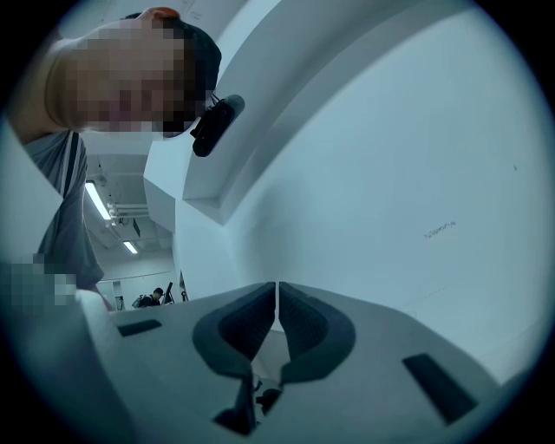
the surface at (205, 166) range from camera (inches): 15.6
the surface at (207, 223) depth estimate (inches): 20.1
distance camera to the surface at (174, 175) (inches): 19.6
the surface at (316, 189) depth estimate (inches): 9.4
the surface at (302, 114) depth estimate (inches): 9.4
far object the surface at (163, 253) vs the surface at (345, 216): surface at (163, 253)
